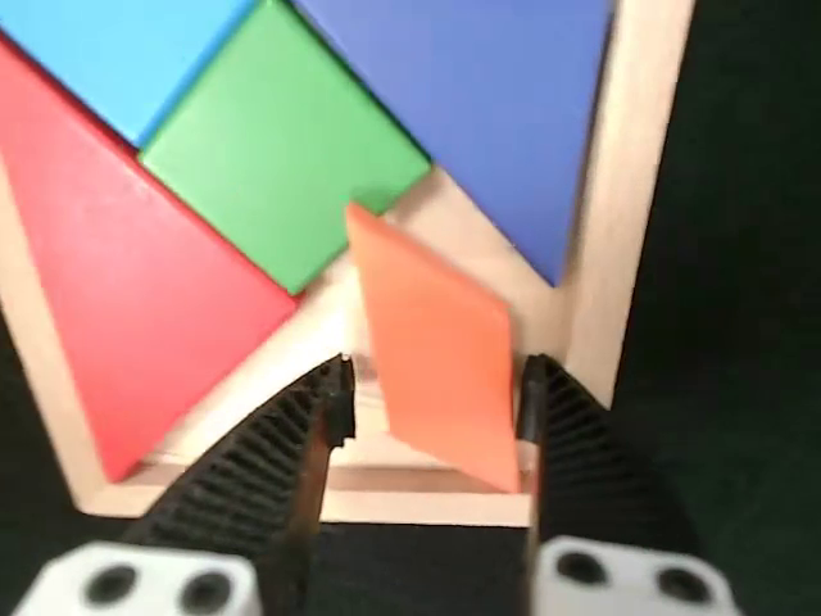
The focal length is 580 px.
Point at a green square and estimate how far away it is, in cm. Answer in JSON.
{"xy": [276, 159], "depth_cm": 10.0}
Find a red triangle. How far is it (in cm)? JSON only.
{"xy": [143, 270], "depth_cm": 11.2}
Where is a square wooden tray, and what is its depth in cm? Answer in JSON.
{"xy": [642, 193], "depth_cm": 10.2}
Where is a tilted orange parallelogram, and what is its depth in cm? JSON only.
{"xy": [436, 366], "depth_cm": 12.1}
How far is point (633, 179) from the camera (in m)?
0.100
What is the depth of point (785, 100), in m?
0.098
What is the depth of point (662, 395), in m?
0.127
